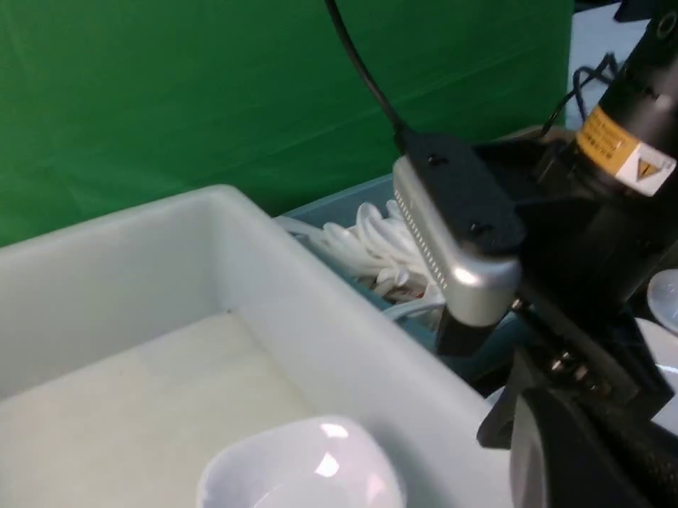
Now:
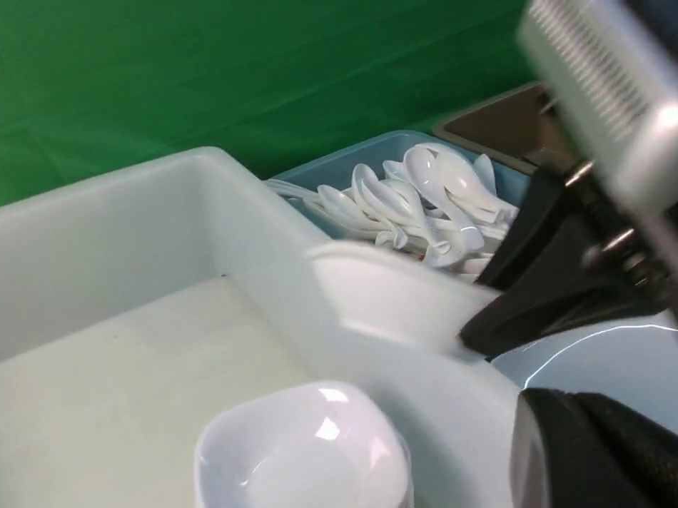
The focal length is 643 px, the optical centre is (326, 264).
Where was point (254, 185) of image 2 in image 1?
[265, 223]
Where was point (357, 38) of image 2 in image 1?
[364, 84]
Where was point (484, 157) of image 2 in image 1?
hidden
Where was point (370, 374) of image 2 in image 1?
[370, 411]
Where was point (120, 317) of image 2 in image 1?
[131, 348]
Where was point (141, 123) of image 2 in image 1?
[156, 163]
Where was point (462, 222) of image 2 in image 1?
hidden
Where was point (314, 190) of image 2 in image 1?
[320, 227]
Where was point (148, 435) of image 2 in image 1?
[154, 466]
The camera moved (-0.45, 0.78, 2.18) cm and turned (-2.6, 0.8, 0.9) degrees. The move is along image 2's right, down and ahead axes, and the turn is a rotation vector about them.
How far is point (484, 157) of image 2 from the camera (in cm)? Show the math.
Match in image 1: hidden, so can't triangulate
Depth by eye ≈ 70.1 cm
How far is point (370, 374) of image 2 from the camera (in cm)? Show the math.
Match in image 1: (370, 411)
Lens distortion: small
With the camera's turn undone = (370, 411) rotated by (2.6, -0.8, -0.9) degrees = (363, 380)
Disparity in x = 363 - 370 = -7 px, too small to triangulate
Depth by eye ≈ 49.8 cm
